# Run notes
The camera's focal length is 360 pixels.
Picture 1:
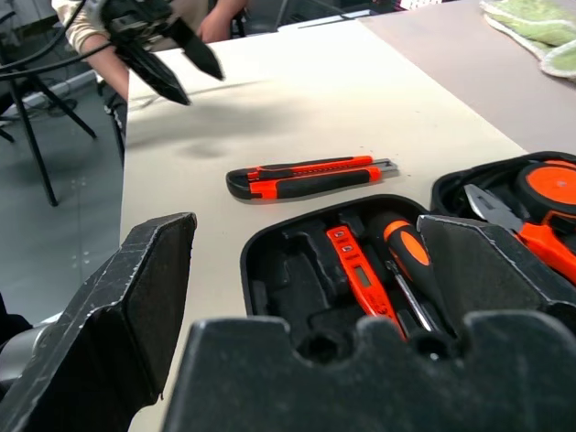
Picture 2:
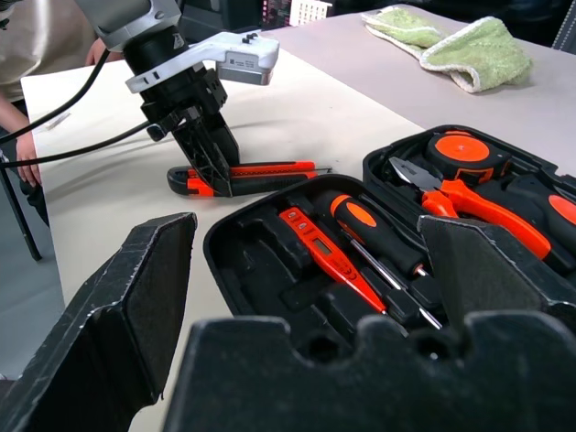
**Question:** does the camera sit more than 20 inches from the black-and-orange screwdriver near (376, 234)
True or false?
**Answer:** false

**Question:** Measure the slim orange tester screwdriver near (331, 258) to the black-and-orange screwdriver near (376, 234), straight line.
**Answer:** around 1.5 inches

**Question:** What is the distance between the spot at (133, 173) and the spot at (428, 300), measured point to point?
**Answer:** around 11.2 inches

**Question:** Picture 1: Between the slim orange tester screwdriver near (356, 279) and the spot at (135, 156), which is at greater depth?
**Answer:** the spot at (135, 156)

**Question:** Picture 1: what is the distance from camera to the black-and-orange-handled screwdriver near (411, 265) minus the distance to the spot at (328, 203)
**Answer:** around -3.1 inches

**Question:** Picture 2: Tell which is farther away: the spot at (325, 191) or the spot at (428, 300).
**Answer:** the spot at (325, 191)

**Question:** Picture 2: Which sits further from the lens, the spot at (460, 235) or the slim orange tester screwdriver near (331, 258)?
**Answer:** the slim orange tester screwdriver near (331, 258)

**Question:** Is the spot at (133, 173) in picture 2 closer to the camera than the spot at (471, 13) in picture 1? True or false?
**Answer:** true

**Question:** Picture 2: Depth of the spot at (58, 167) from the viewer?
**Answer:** around 14.3 inches

